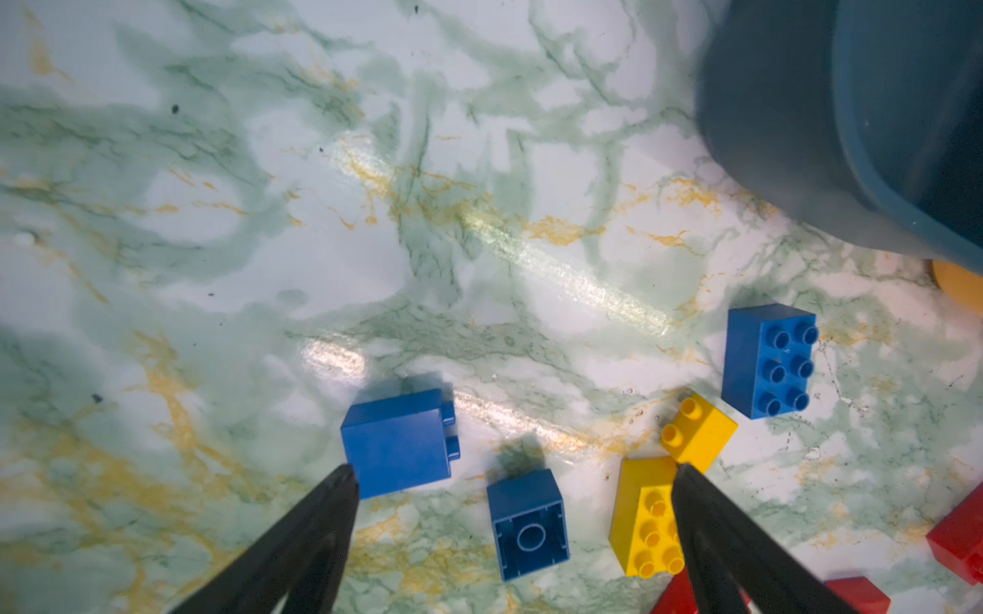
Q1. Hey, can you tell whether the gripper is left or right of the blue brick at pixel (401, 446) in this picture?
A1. right

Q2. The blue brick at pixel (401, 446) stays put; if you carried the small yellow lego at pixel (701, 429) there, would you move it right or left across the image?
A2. left

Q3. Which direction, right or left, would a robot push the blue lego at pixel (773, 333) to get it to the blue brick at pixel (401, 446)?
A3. left

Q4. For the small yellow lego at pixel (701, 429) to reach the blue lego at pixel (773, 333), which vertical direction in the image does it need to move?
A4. up

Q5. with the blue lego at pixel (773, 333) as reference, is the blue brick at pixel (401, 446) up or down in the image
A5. down

